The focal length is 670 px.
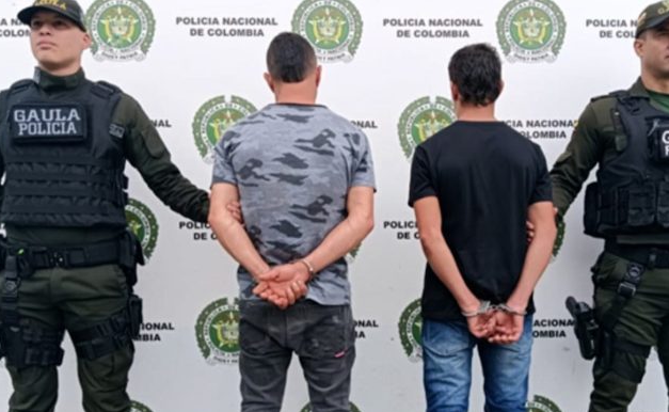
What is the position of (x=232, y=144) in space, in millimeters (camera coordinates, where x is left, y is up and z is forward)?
(351, 211, 2324)

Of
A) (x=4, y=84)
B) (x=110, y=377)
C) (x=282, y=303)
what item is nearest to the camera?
(x=282, y=303)

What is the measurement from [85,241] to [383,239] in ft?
4.43

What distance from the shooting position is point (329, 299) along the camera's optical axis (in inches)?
91.1

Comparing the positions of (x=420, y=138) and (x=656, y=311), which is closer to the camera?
(x=656, y=311)

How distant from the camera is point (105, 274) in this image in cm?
264

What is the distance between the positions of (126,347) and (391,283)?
126 cm

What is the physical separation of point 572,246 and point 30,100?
250 centimetres

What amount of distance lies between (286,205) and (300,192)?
6 cm

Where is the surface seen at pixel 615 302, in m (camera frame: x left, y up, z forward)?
(-1.15, -0.39, 2.70)

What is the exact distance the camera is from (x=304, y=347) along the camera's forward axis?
2322 mm

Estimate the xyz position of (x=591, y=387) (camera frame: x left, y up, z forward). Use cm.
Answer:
(-128, -90, 328)

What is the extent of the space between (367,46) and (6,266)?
5.98ft

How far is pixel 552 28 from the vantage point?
322 cm

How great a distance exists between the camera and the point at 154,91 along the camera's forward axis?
3215mm

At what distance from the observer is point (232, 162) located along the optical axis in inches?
91.8

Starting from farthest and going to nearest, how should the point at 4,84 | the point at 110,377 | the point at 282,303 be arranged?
1. the point at 4,84
2. the point at 110,377
3. the point at 282,303

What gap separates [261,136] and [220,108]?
1020mm

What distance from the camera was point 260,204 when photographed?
2.26m

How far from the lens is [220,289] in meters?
3.25

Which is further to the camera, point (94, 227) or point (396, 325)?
point (396, 325)

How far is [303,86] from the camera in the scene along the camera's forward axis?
2.35 metres
